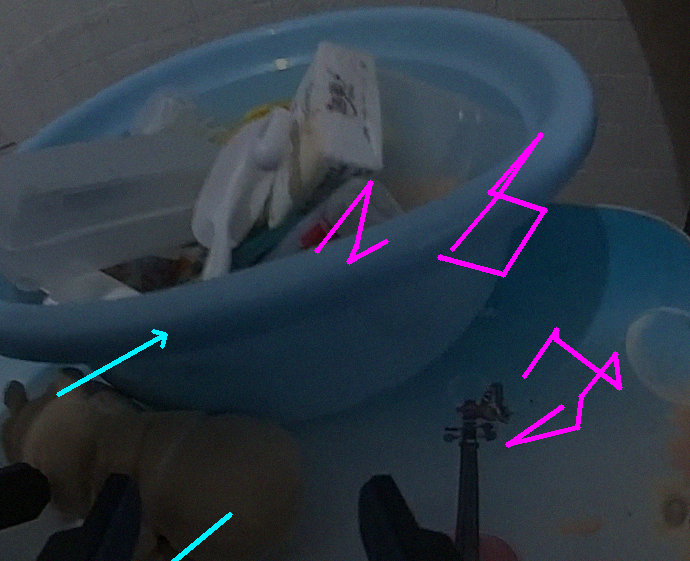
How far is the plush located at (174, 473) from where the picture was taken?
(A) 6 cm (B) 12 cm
B

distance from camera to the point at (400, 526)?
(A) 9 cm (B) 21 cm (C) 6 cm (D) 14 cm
A

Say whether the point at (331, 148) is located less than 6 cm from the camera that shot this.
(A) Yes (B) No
B

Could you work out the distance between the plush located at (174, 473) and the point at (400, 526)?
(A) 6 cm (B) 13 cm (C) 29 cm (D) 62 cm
A

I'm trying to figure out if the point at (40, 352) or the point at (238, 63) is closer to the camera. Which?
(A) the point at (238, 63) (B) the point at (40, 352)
B

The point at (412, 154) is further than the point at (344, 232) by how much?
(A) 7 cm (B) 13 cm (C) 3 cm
C

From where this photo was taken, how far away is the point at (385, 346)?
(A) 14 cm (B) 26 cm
A

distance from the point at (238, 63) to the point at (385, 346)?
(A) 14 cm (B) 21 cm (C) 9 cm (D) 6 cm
B

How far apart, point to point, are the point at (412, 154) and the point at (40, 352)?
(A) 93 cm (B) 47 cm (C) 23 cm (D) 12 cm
D

